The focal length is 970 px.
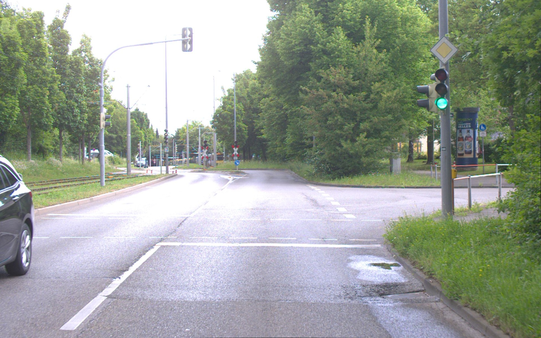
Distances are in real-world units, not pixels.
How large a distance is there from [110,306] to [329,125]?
4530 centimetres

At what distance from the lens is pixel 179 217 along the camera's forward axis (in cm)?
2266

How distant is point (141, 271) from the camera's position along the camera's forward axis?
12.1 metres

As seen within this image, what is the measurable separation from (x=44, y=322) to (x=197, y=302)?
5.98 feet

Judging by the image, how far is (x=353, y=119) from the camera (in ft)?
174

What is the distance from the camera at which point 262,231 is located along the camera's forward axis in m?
18.8

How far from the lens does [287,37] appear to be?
58.9 meters

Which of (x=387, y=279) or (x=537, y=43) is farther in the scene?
(x=537, y=43)

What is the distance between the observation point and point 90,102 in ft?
253

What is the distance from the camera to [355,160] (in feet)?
173

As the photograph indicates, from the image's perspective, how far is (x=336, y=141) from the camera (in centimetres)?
5357

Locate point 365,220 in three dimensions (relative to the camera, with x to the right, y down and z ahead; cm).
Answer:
(223, 125, 2217)

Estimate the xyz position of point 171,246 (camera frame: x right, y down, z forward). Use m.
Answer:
(-1.55, 1.29, 15.35)

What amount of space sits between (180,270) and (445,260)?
10.9 ft

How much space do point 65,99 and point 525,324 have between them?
6205 cm

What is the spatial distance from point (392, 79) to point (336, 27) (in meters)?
5.27

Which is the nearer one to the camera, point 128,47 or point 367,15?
point 128,47

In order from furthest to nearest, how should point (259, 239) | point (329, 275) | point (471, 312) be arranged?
1. point (259, 239)
2. point (329, 275)
3. point (471, 312)

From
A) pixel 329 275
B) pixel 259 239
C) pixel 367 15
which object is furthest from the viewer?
pixel 367 15

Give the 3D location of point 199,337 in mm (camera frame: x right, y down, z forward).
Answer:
(-577, 1415, 8024)

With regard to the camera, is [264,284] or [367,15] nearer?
[264,284]

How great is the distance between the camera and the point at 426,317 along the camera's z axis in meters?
9.08

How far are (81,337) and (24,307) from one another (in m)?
1.68
